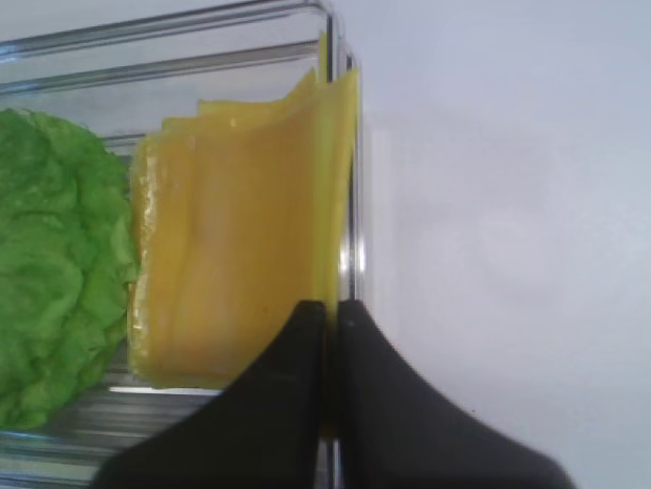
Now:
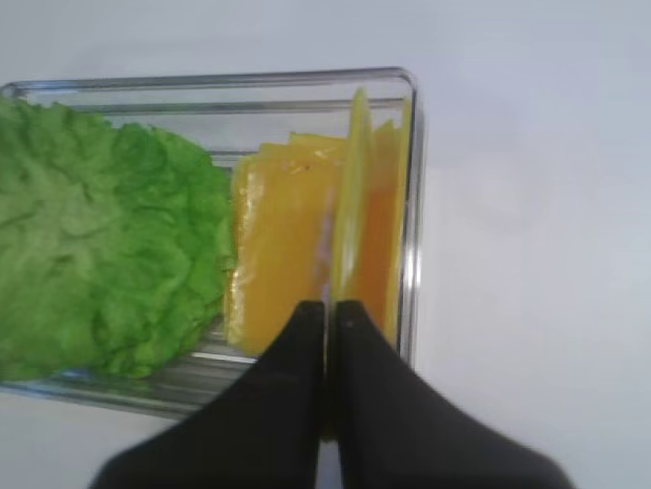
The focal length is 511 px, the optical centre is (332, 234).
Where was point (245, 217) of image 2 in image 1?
[146, 212]
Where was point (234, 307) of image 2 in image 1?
[138, 328]
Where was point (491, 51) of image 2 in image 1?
out of view
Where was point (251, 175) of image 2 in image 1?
[151, 159]
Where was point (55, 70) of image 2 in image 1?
out of view
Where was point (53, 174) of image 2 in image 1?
out of view
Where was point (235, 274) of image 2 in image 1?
[138, 286]
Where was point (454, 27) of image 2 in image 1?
out of view
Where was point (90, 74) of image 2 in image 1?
out of view
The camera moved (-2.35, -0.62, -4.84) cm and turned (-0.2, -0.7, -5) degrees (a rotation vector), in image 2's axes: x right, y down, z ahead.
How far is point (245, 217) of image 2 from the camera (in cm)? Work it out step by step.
Same point in image 1: (146, 212)
Lens distortion: small
With the camera's turn undone = (146, 212) rotated by (0.2, 0.7, 5) degrees = (156, 195)
Shift in x = 156 - 245 = -89 px
Pixels from centre = 156 - 332 = -176 px
Depth = (focal length * move right - pixels from centre * move ahead) / shift = (511 * (-2.35) - (-176) * (-4.84)) / (-89) = (-1200.85 - 851.84) / (-89) = -2052.69 / (-89) = 23.1 cm
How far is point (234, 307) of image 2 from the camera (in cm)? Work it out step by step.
Same point in image 1: (138, 328)
Lens distortion: small
With the camera's turn undone = (138, 328) rotated by (0.2, 0.7, 5) degrees = (138, 309)
Shift in x = 138 - 234 = -96 px
Pixels from centre = 138 - 332 = -194 px
Depth = (focal length * move right - pixels from centre * move ahead) / shift = (511 * (-2.35) - (-194) * (-4.84)) / (-96) = (-1200.85 - 938.96) / (-96) = -2139.81 / (-96) = 22.3 cm
